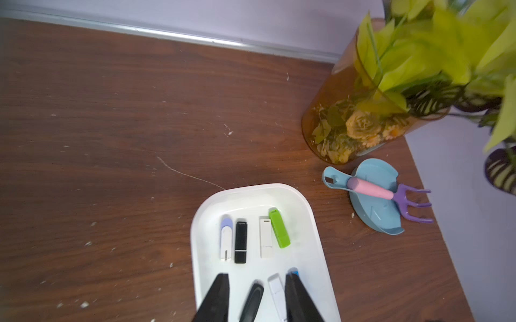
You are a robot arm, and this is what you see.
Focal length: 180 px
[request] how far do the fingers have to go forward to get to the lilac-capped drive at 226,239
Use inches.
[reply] 5.3in
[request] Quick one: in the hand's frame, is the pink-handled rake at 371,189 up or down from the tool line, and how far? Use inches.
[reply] 3.8in down
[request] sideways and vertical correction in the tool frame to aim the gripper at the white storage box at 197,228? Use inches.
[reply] 2.8in to the left and 2.4in down
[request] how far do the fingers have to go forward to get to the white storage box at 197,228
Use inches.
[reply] 3.8in
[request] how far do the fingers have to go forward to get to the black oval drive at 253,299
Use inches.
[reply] 3.5in
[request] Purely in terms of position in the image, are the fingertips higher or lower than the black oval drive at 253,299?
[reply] higher
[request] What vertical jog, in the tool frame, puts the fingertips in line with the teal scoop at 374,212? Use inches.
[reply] 5.8in down
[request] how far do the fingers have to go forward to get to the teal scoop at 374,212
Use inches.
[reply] 9.1in
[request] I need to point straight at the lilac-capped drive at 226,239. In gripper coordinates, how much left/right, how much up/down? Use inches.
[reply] 1.9in to the left and 4.6in down
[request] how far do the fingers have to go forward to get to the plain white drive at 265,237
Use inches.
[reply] 5.8in
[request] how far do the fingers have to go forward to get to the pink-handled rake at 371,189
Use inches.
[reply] 9.1in
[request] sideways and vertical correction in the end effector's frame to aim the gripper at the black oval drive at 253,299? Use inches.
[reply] 0.3in to the left and 6.9in down
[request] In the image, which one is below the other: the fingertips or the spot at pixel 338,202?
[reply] the fingertips
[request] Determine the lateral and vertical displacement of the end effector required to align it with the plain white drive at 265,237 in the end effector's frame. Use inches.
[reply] 0.5in to the right and 5.0in down
